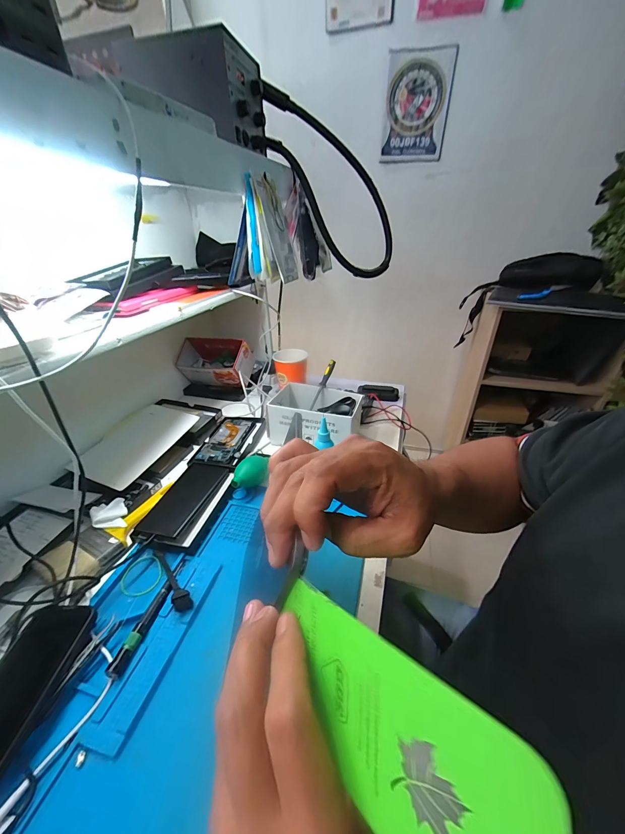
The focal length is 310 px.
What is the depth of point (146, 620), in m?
0.361
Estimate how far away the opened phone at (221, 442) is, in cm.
66.8
